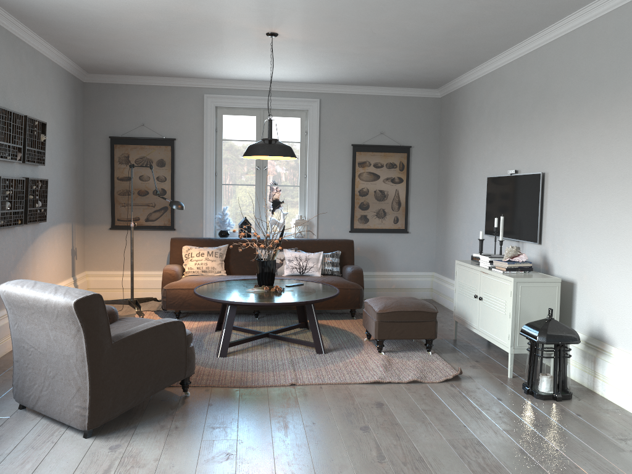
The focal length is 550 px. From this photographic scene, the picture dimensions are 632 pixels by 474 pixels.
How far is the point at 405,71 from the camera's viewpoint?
6080 millimetres

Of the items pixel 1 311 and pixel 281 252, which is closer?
pixel 1 311

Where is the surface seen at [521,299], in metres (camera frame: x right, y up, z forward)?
(1.53, -0.49, 4.07)

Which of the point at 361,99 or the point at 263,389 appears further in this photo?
the point at 361,99

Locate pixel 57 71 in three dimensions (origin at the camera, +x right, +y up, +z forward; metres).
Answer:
(-2.70, 1.69, 5.71)

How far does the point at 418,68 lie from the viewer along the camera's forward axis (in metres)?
5.95

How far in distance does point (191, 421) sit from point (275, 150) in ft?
7.67

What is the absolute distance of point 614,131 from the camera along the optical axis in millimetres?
3736

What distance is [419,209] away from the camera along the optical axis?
284 inches

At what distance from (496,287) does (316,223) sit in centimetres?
309

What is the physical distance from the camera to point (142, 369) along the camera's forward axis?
3193mm

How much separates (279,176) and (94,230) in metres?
2.37

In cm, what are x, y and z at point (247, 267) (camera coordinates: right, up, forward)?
(-79, -39, 633)

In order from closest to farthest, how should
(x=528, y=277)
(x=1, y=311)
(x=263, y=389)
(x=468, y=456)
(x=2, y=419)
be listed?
(x=468, y=456), (x=2, y=419), (x=263, y=389), (x=528, y=277), (x=1, y=311)

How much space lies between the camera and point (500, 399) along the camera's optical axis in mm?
3676

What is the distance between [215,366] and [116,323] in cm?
86

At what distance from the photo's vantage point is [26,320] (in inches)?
125

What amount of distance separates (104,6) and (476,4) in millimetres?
2769

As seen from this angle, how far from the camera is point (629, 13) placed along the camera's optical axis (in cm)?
360

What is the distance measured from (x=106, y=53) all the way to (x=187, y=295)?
2.59 metres

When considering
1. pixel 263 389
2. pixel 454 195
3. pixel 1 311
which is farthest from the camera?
pixel 454 195

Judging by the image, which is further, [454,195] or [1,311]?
[454,195]

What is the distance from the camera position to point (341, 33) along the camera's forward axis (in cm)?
471
